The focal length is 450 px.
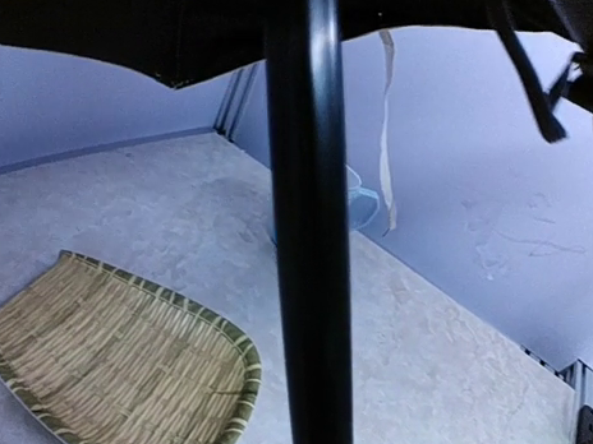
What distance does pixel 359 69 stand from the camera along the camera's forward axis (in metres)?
0.67

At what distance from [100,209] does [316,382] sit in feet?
1.59

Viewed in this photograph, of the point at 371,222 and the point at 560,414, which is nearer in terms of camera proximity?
the point at 560,414

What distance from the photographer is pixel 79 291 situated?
13.46 inches

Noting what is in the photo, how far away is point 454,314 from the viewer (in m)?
0.56

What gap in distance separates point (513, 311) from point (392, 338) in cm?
27.6

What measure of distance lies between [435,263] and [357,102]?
11.02 inches

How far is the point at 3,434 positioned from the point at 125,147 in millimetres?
478

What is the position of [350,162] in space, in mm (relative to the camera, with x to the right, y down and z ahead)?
(86, -95, 715)

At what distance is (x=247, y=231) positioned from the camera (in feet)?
1.80

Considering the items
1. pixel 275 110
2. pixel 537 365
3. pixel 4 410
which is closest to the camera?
pixel 275 110

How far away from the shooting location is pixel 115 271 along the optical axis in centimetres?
36.5

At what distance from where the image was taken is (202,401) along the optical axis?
12.41 inches

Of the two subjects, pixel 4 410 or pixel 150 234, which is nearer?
pixel 4 410

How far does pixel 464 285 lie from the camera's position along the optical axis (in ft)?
2.19

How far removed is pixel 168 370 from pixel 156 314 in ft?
0.16

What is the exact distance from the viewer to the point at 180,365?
337 mm

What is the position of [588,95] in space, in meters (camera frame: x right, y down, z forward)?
(0.109, -0.050, 0.142)

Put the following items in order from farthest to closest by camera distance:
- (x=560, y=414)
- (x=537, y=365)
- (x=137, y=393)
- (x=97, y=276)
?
(x=537, y=365)
(x=560, y=414)
(x=97, y=276)
(x=137, y=393)

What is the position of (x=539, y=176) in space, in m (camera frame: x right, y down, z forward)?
(0.337, -0.067, 0.563)

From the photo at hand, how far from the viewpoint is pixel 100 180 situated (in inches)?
20.55

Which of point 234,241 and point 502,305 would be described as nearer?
point 234,241

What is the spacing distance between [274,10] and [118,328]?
0.35 meters
